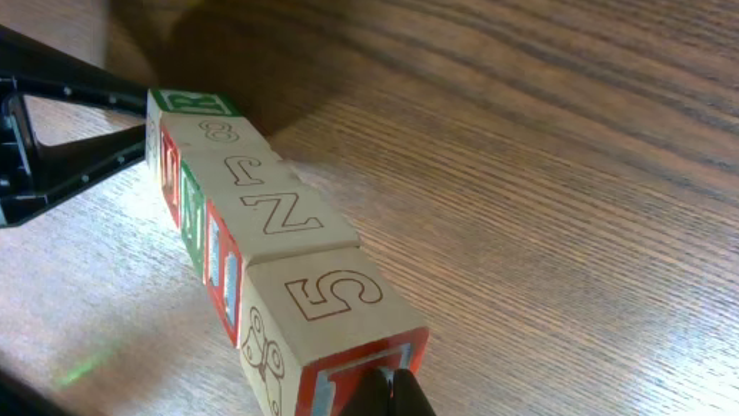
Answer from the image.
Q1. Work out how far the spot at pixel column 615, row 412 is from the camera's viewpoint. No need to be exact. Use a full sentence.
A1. The image puts the spot at pixel column 615, row 412 at a depth of 17 centimetres.

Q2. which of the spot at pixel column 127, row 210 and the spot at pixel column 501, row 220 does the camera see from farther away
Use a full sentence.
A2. Ranking the spot at pixel column 127, row 210 and the spot at pixel column 501, row 220 by depth, the farther comes out as the spot at pixel column 127, row 210.

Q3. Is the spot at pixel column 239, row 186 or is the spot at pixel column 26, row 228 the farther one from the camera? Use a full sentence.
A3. Out of the spot at pixel column 239, row 186 and the spot at pixel column 26, row 228, the one further from the camera is the spot at pixel column 26, row 228.

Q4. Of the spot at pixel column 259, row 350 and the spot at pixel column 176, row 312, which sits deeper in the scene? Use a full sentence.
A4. Between the spot at pixel column 259, row 350 and the spot at pixel column 176, row 312, the object deeper in the scene is the spot at pixel column 176, row 312.

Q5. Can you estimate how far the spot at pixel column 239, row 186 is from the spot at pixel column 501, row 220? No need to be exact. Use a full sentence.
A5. The real-world distance between the spot at pixel column 501, row 220 and the spot at pixel column 239, row 186 is approximately 9 centimetres.

